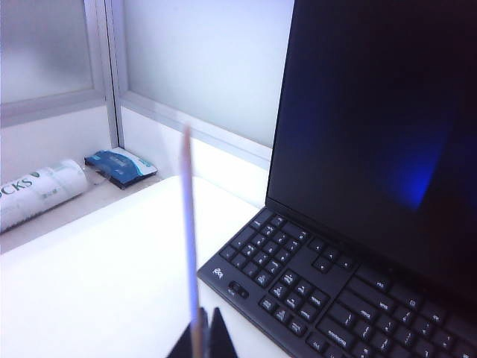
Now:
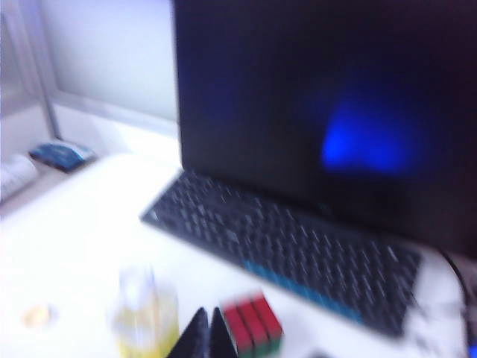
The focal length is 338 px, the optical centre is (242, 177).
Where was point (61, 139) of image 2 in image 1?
[123, 147]
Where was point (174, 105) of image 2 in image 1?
[264, 122]
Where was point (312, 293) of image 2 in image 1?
out of view
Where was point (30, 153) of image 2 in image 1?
[85, 158]
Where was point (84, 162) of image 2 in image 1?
[144, 179]
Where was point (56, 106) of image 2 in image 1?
[122, 108]
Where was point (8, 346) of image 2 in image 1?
out of view
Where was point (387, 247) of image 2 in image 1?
out of view
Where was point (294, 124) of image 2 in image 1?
out of view
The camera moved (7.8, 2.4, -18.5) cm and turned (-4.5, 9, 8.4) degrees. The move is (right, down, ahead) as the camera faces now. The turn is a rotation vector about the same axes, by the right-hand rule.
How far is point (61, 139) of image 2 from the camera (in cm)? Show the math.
Match in image 1: (123, 147)
Lens distortion: small
Without the rotation = (123, 147) rotated by (4.5, -9, -8.4) degrees = (53, 140)
Disparity in x = 53 - 61 = -8 px, too small to triangulate
Estimated depth ≈ 91.9 cm
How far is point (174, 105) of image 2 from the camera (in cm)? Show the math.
Match in image 1: (264, 122)
Lens distortion: small
Without the rotation = (264, 122) rotated by (4.5, -9, -8.4) degrees = (200, 95)
Disparity in x = 200 - 174 = 26 px
Pixels from centre = 200 - 242 = -42 px
Depth = (focal length * move right - pixels from centre * move ahead) / disparity = (338 * 7.8 - (-42) * (-18.5)) / 26 = (2636.4 - 777) / 26 = 1859.4 / 26 = 71.5 cm
